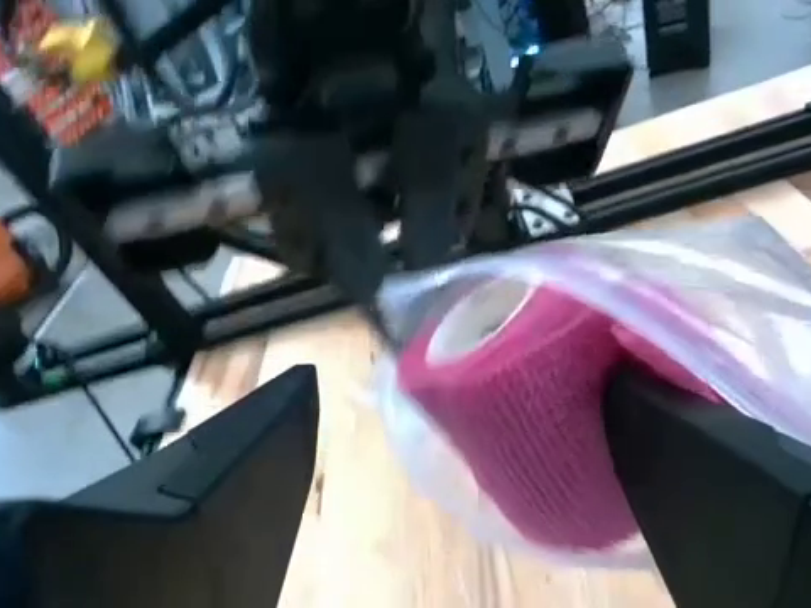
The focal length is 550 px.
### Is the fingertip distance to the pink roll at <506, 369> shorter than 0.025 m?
Yes

